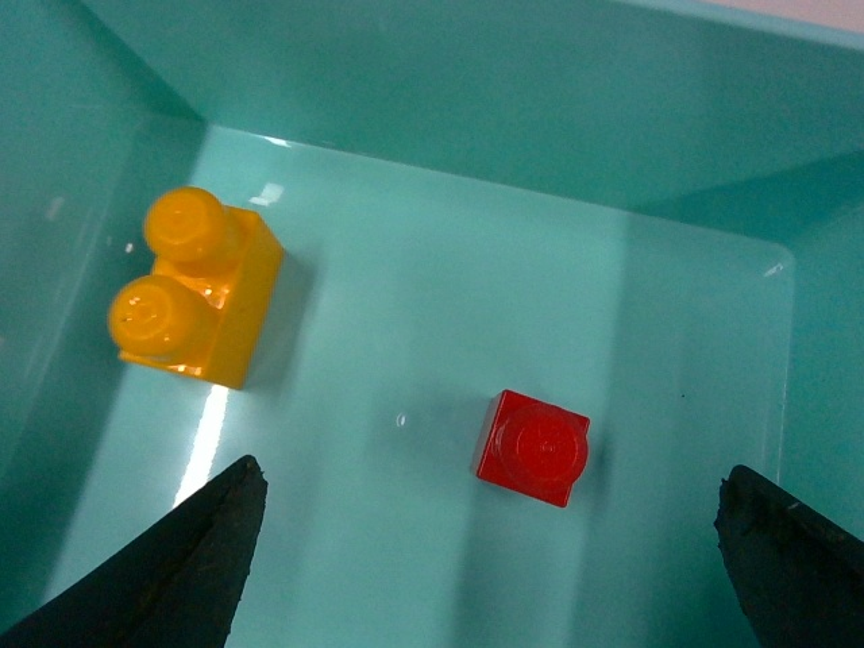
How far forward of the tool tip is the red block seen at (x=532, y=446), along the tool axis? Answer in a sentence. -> The remaining forward travel before the fingers are even with the red block seen at (x=532, y=446) is 5.0 centimetres.
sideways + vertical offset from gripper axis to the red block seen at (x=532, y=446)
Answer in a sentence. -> The alignment correction needed for the red block seen at (x=532, y=446) in the gripper's frame is 1.8 centimetres right and 4.0 centimetres down.
